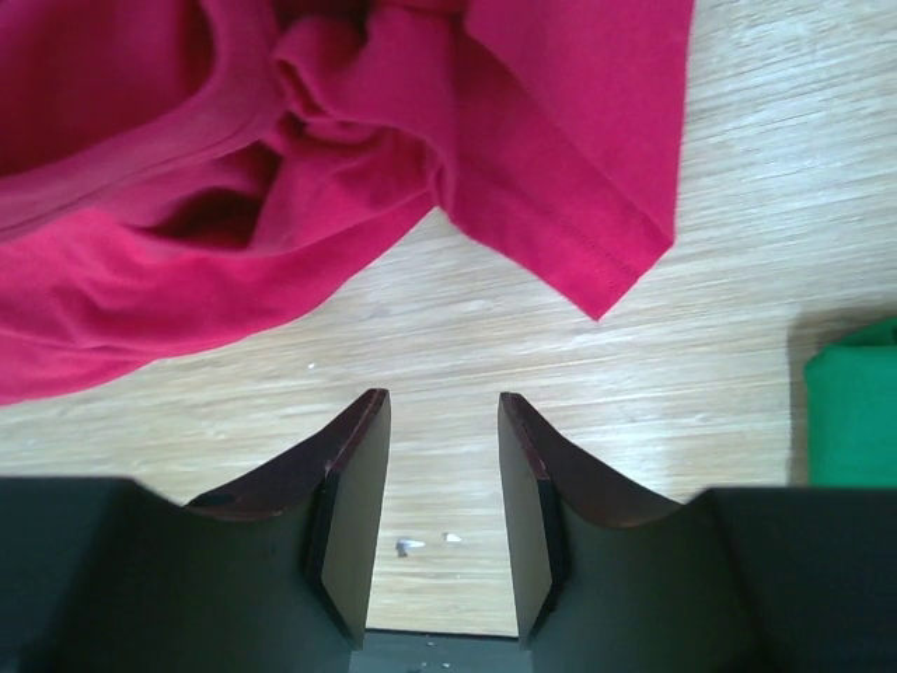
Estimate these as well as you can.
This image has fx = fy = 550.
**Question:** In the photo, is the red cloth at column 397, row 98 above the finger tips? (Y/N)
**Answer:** Y.

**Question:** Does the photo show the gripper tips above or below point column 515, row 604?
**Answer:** The gripper tips appear above point column 515, row 604 in the photo.

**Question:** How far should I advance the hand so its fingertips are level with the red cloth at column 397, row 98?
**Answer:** 39 mm ahead.

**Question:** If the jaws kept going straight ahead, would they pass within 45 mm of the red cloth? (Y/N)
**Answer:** N

